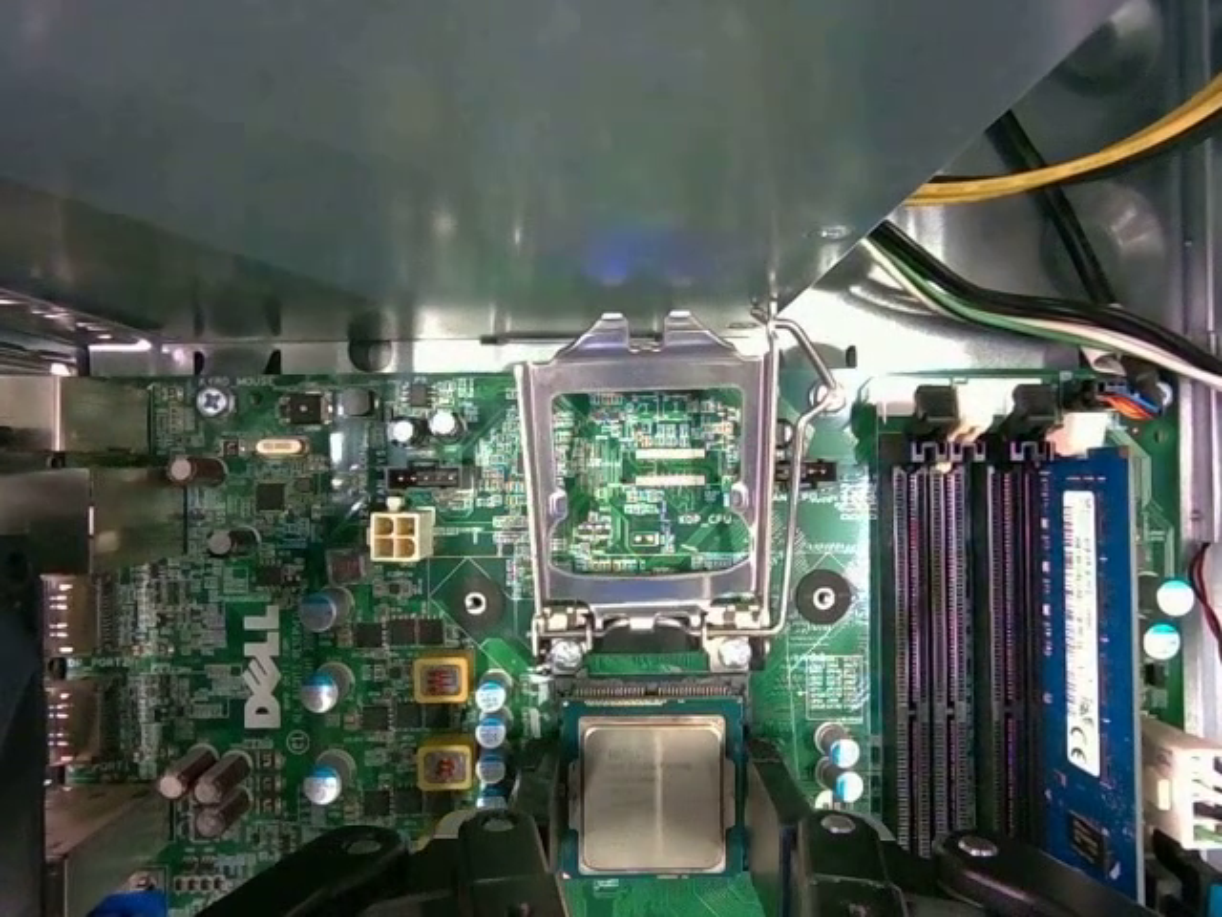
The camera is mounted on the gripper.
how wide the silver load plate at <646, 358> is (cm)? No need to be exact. 5 centimeters
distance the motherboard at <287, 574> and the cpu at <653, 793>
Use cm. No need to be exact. 9 centimeters
